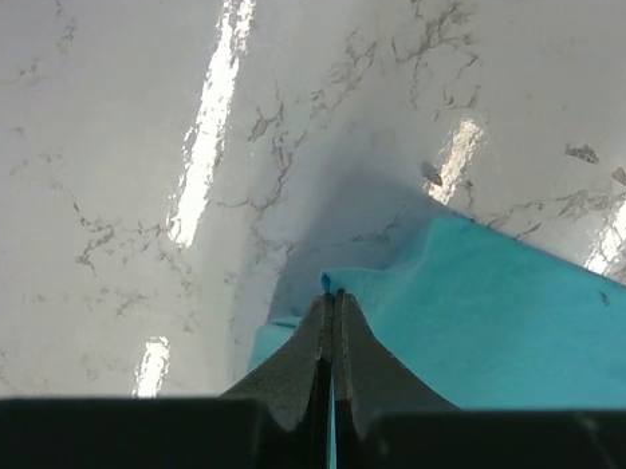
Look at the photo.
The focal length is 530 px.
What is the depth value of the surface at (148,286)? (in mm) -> Roughly 239 millimeters
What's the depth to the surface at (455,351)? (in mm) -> Roughly 256 millimeters
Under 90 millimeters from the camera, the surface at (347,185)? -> No
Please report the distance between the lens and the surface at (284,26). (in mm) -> Roughly 191 millimeters
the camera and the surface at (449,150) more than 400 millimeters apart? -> No
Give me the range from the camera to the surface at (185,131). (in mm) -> Roughly 209 millimeters
